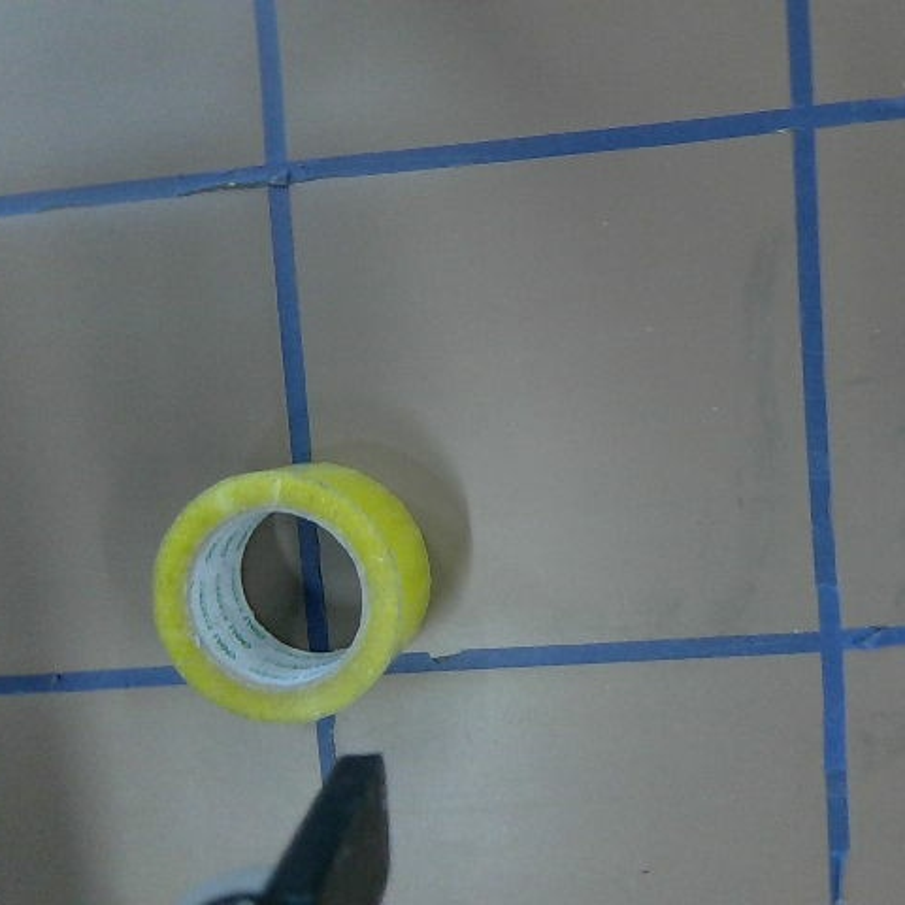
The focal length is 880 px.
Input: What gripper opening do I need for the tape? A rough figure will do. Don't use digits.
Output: One hundred sixteen millimetres.
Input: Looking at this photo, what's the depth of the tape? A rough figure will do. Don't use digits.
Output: Three hundred eighty-five millimetres.
